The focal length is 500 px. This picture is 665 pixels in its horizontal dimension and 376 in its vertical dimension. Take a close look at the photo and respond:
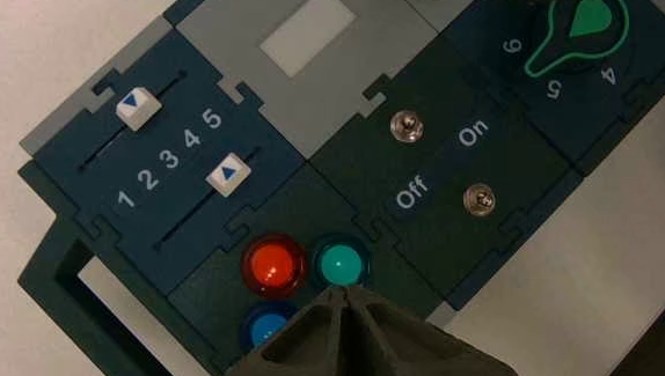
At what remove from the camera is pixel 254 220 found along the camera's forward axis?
0.25 m

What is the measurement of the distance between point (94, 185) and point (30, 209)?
0.11 metres

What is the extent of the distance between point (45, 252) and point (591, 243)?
335 mm

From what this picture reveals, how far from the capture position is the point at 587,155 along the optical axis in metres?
0.27

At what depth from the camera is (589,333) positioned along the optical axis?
1.111 ft

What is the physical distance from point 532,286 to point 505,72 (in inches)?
5.94

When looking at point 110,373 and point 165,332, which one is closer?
point 110,373

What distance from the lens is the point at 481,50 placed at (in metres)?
0.27

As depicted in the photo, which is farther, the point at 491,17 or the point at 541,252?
the point at 541,252

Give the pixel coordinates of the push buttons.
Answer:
(341, 262)

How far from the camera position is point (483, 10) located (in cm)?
27.3

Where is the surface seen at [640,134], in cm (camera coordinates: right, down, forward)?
(21.3, -3.7, 35.6)

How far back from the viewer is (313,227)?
251 millimetres

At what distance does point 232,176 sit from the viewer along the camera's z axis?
0.781ft

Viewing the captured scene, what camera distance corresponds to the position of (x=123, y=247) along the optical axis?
0.24 metres

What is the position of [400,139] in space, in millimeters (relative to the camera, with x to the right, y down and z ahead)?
(34, -25, 260)

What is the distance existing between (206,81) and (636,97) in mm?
225

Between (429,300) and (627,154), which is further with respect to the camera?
(627,154)

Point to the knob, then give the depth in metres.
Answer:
[582, 29], 0.255 metres
